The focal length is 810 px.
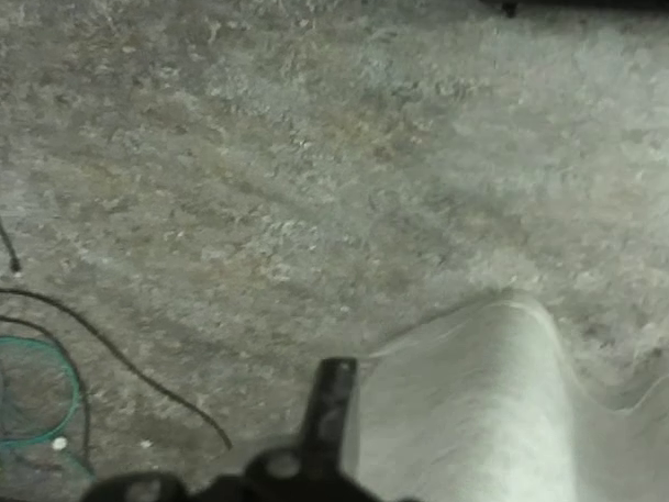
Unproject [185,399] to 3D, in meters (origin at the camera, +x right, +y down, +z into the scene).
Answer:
(-0.272, 0.275, 1.514)

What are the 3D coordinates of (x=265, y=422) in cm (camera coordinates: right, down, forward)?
(-12.4, 31.3, 147.7)

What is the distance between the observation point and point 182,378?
4.955ft

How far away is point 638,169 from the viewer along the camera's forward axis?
1.246m

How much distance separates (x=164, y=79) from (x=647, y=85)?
0.812m

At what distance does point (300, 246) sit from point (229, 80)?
30.7 cm

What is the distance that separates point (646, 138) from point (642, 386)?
39.2cm

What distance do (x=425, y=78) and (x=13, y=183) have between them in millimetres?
788

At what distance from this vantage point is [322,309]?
4.664 feet

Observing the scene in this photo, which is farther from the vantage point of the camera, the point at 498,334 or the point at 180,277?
the point at 180,277

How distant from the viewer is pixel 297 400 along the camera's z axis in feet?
4.773

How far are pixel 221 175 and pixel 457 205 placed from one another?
16.49 inches

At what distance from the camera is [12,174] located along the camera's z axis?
155.6 centimetres

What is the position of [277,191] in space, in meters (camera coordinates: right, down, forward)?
(-0.096, -0.102, 1.418)

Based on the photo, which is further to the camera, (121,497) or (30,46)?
(30,46)

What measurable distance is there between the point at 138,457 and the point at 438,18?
0.968 metres

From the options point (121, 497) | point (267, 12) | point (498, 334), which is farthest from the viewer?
point (267, 12)

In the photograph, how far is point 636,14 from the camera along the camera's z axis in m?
1.215

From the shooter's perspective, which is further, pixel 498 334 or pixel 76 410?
pixel 76 410

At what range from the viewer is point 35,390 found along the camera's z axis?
1597 millimetres

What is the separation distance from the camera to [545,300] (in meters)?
1.314

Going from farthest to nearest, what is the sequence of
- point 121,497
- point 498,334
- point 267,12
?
point 267,12, point 498,334, point 121,497

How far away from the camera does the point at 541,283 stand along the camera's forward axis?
1.311 metres
